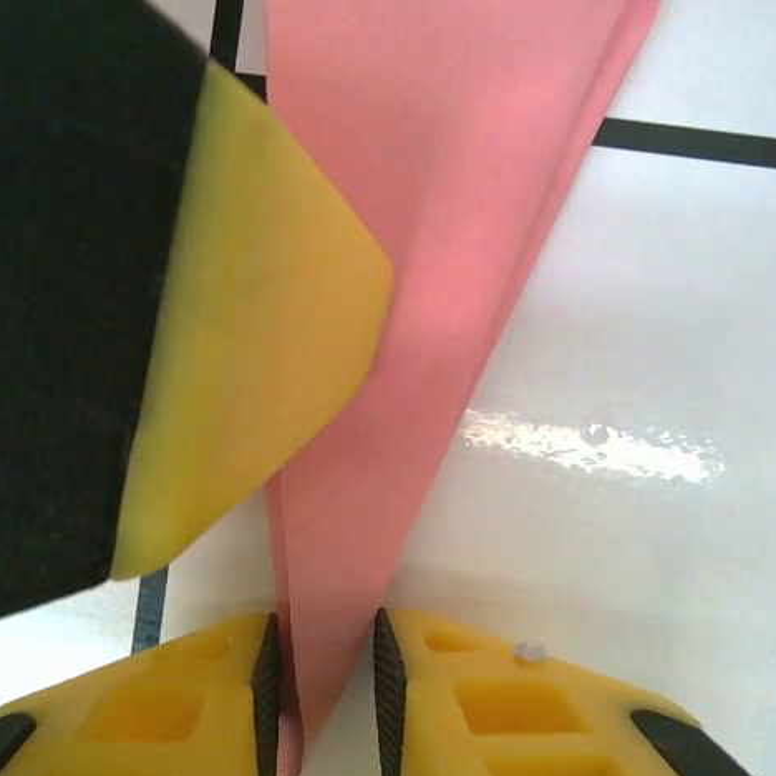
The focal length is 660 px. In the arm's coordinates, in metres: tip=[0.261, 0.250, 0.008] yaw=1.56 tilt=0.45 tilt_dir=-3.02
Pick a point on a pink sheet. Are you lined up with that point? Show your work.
Pink sheet: at (450, 115)
Where the gripper would land: (329, 646)
Offset right in the picture ≈ 0.017 m
Offset up in the picture ≈ 0.069 m
Picture right, in the arm's axes = (cos(yaw), sin(yaw)) = (cos(1.56), sin(1.56)) = (0.011, 1.000)
Picture up, in the arm's axes = (-sin(yaw), cos(yaw)) = (-1.000, 0.011)
Move = offset right × picture right + offset up × picture up = 0.017 × (0.011, 1.000) + 0.069 × (-1.000, 0.011) = (-0.069, 0.018) m
Goal = tip + move = (0.261, 0.250) + (-0.069, 0.018) = (0.192, 0.268) m
Distance to move = √((-0.069)² + 0.018²) = 0.071 m
Lined up (within 0.02 m)? 0.071 ≥ 0.02, so no
